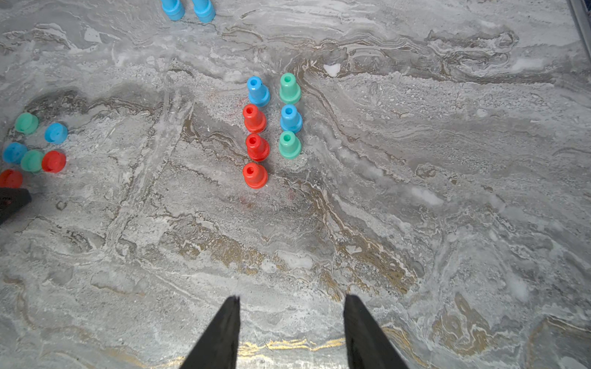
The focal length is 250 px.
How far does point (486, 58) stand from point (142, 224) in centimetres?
45.2

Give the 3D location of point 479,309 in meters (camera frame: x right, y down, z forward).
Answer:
(0.177, 0.112, 0.248)

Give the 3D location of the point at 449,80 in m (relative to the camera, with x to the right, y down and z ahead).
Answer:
(0.186, -0.117, 0.294)

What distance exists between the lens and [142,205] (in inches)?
11.69

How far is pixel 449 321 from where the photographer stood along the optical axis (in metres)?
0.248

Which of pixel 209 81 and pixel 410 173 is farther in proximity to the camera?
pixel 209 81

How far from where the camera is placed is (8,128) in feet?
1.092

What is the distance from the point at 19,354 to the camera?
27.6cm

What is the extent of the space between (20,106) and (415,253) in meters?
0.540

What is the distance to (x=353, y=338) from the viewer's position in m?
0.084

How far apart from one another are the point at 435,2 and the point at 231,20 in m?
0.275

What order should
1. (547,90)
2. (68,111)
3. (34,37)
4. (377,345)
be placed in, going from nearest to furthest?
1. (377,345)
2. (547,90)
3. (68,111)
4. (34,37)

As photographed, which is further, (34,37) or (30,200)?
(34,37)

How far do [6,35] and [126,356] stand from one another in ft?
1.566

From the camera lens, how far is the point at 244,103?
0.312 m

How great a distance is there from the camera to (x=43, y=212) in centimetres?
30.5

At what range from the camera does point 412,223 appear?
0.878 feet

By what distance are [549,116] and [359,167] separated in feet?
0.715

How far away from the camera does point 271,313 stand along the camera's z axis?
0.263 m

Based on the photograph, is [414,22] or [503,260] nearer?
[503,260]

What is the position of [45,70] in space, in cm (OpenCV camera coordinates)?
(-36.1, -15.4, 34.8)

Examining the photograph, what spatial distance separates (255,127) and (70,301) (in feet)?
0.900

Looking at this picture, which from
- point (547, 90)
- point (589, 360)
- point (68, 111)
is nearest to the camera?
point (589, 360)
